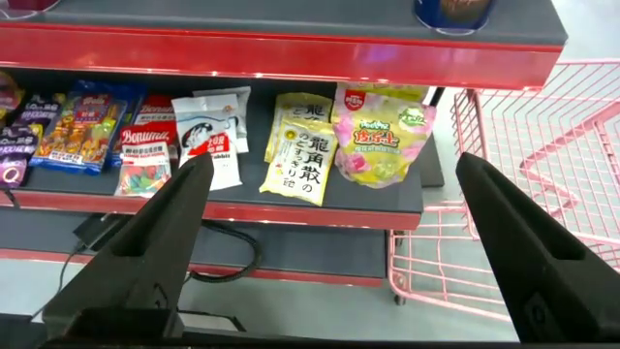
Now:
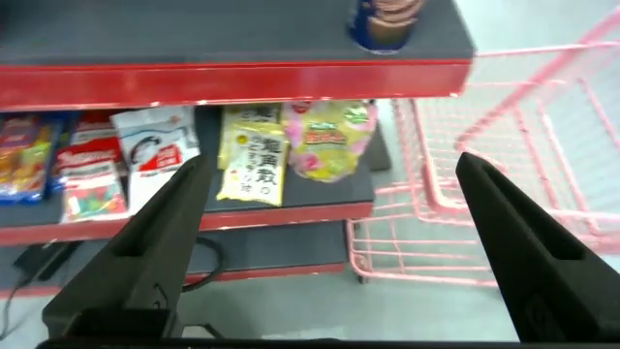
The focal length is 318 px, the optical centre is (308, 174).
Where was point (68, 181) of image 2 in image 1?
[125, 157]
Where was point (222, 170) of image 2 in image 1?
[267, 162]
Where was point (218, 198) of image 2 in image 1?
[260, 190]
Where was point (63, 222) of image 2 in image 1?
[117, 195]
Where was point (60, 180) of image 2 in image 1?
[120, 156]
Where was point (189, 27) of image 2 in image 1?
out of view
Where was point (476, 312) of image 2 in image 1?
out of view
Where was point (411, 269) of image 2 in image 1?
[454, 297]
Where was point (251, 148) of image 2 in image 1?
[298, 144]
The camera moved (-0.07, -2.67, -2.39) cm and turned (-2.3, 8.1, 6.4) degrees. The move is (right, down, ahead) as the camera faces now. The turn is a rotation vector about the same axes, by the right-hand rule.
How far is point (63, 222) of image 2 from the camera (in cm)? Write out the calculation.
In image 1: (117, 195)
Lens distortion: small
Corrected for the turn = (117, 195) rotated by (2.3, -8.1, -6.4) degrees = (54, 210)
Parallax in y = 210 - 222 = -12 px
Pixels from centre = 210 - 174 = 36 px
Depth = (focal length × move down - pixels from centre × move ahead) / parallax = (318 × (-2.67) - 36 × (-2.39)) / (-12) = (-849.06 - (-86.04)) / (-12) = -763.02 / (-12) = 63.6 cm
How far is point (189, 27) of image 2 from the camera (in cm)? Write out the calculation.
In image 1: out of view, so can't triangulate
Estimated depth ≈ 30.3 cm
